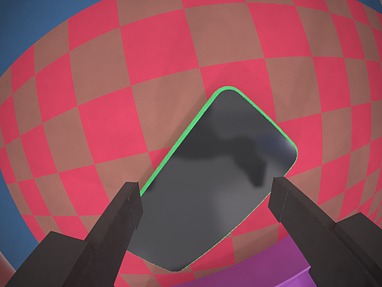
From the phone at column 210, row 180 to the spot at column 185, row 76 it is 66 mm.
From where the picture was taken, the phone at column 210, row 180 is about 103 mm away.
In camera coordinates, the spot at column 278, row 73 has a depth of 95 mm.
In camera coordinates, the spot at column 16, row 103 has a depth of 95 mm.
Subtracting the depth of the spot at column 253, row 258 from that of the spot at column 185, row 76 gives -33 mm.
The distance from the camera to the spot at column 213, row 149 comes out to 98 mm.
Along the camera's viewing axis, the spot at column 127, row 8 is 83 mm out.
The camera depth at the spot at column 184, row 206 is 107 mm.
